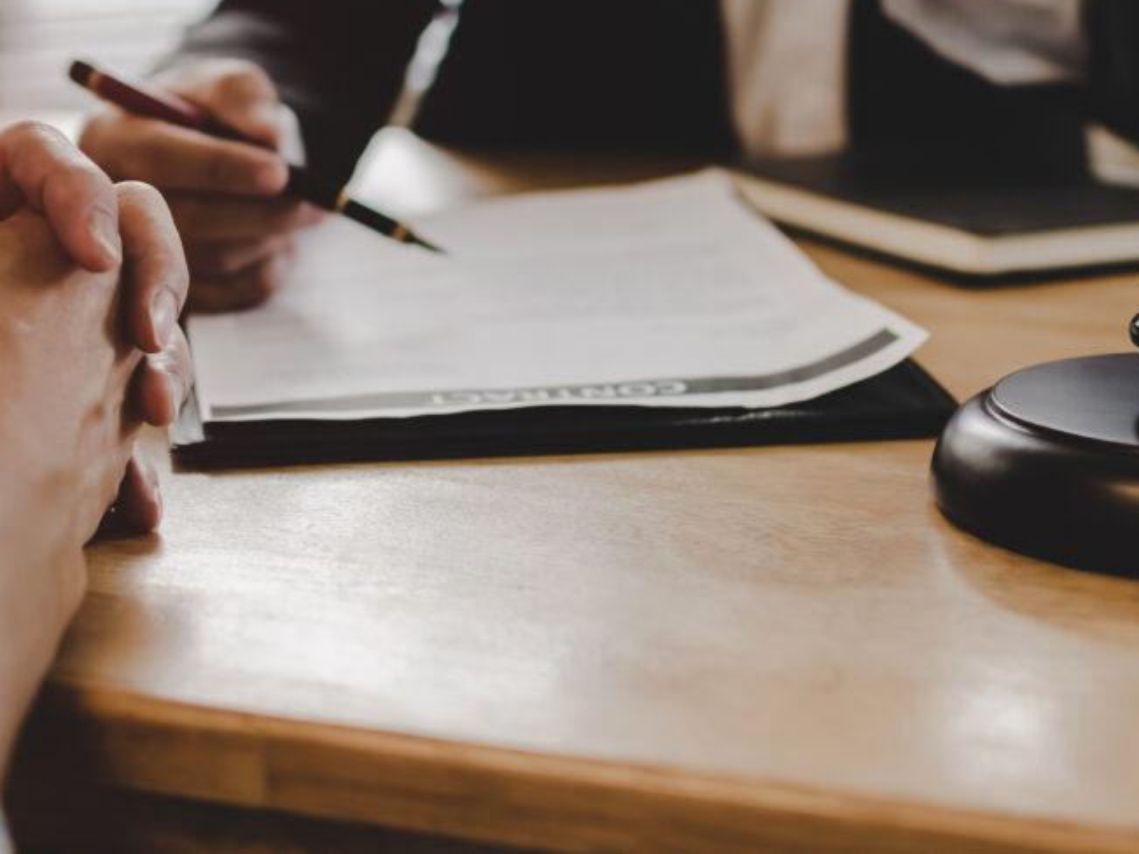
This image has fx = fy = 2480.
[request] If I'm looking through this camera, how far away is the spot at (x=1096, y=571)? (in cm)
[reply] 56.3 centimetres
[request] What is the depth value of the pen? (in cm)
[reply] 78.3 centimetres
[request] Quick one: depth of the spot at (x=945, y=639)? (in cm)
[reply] 53.4 centimetres
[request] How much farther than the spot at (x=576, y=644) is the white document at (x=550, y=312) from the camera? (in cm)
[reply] 19.3 centimetres
